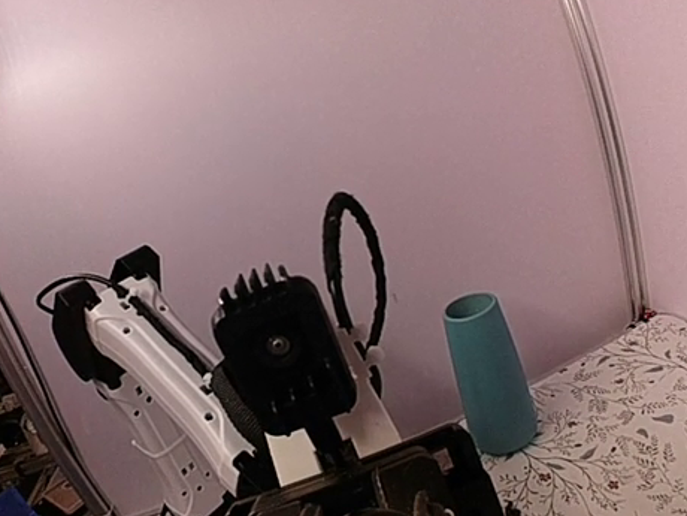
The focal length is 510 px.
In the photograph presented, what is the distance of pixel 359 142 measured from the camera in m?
0.71

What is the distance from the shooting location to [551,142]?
76.4 cm

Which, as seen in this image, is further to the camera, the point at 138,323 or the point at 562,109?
the point at 562,109

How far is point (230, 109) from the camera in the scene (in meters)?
0.67

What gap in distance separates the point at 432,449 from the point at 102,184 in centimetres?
61.9

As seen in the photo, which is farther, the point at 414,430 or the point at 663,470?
the point at 414,430

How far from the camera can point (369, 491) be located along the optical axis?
164 mm

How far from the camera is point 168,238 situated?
680mm

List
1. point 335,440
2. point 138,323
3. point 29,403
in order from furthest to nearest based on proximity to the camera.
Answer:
1. point 29,403
2. point 138,323
3. point 335,440

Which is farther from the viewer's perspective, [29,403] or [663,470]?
[29,403]

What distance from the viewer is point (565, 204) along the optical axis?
0.79 m

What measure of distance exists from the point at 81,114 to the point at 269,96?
26.7 centimetres

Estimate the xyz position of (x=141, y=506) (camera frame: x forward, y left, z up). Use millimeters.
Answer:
(746, 347, -416)

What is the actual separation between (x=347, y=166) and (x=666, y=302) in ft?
2.00

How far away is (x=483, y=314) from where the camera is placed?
581 millimetres

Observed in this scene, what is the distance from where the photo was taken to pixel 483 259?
0.78 m

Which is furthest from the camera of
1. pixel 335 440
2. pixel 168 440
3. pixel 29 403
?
pixel 29 403

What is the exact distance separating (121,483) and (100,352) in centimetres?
47.6

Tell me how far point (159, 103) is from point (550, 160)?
0.60 meters

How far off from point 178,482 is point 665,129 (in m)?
0.81

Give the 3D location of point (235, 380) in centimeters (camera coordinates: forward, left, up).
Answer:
(16.0, 3.5, -4.0)

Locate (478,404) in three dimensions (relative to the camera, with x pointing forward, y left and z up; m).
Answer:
(0.617, -0.172, -0.187)

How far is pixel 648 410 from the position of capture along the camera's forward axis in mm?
587
